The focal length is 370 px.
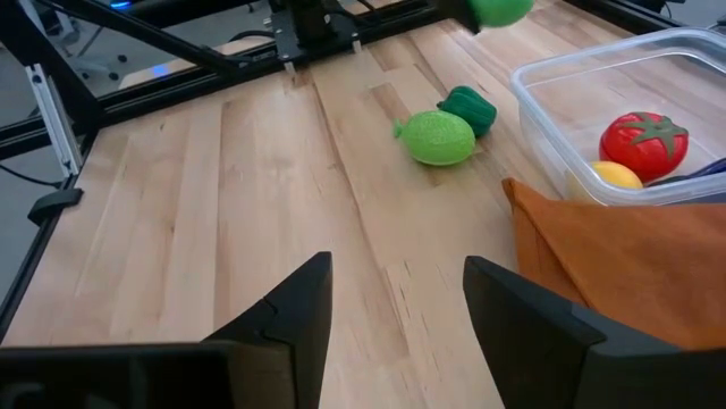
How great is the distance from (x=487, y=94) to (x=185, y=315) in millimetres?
383

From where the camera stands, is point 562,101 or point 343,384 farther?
point 562,101

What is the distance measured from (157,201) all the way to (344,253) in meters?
0.24

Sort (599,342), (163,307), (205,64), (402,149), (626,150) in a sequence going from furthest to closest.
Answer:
(205,64) > (402,149) > (163,307) > (626,150) > (599,342)

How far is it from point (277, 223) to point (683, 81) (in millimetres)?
432

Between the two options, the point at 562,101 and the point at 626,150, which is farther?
the point at 562,101

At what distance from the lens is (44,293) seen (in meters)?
0.35

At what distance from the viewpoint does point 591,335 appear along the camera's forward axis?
0.06 metres

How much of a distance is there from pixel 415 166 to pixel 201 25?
2.387 feet

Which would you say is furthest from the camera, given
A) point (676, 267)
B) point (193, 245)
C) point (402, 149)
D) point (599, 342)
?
point (402, 149)

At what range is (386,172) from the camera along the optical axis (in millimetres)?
369

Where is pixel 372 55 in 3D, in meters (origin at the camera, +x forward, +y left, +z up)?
(0.543, -0.018, 0.226)

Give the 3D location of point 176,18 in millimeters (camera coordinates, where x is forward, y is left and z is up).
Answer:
(803, 404, 416)

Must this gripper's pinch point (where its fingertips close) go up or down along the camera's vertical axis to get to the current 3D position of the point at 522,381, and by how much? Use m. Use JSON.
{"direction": "down", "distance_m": 0.018}

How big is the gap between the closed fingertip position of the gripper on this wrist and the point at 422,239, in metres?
0.20

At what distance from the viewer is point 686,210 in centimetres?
20.6

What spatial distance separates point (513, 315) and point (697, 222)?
0.19m

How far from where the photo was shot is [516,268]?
0.27 metres

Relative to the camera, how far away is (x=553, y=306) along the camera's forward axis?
0.242 feet

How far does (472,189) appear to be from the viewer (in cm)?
33.2

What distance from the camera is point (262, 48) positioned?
1.953 ft

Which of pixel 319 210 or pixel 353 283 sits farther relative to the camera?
pixel 319 210

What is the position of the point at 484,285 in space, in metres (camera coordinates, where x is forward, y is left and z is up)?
(0.092, -0.031, -0.019)

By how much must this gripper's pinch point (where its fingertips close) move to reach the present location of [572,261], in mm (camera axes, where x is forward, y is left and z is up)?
(108, -115, -13)

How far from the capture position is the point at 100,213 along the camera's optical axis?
0.42 m

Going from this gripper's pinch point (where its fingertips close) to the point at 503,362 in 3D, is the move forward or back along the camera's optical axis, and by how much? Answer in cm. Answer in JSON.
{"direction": "back", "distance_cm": 2.4}

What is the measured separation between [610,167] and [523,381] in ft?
0.80
